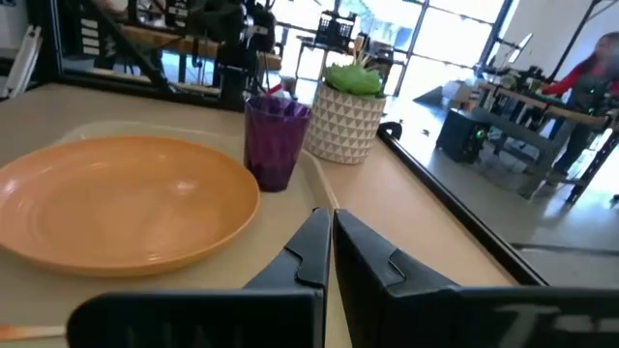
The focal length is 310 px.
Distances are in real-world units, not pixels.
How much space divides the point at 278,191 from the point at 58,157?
0.267 m

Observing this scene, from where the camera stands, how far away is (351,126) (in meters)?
0.563

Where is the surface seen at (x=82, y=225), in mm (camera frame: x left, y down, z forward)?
(223, 51, 308)

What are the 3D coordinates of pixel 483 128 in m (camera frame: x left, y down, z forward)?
(-2.169, -0.574, 3.875)

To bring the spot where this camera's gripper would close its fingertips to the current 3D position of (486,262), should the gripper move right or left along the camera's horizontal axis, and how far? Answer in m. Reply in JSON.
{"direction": "right", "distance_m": 0.228}

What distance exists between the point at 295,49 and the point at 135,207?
4609mm

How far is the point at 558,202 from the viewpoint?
3438mm

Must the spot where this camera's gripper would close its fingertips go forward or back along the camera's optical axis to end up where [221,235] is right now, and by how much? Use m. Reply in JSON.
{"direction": "forward", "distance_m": 0.226}

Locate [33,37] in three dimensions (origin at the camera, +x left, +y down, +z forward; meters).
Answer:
(0.536, -0.268, 0.608)

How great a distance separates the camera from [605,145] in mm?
3514

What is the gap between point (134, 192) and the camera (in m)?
0.380

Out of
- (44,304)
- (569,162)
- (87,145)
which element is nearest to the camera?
(44,304)

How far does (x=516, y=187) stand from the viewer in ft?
11.829

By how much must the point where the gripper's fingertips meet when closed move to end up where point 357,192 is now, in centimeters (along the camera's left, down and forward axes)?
(-6.9, 1.2, 40.4)

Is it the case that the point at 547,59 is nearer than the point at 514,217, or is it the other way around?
the point at 514,217

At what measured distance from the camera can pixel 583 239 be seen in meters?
2.796

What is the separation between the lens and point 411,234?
440 mm

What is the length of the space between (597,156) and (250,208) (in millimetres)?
4675

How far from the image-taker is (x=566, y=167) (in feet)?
12.013

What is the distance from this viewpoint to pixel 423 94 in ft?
17.393

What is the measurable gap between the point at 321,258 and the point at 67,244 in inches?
11.97

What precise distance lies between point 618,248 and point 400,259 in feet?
12.701

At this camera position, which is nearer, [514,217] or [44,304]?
[44,304]

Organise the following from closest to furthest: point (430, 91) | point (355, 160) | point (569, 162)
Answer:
1. point (355, 160)
2. point (569, 162)
3. point (430, 91)

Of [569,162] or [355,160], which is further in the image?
[569,162]

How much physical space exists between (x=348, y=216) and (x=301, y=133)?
1.080 ft

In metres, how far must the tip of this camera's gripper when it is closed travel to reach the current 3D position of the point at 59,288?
0.275
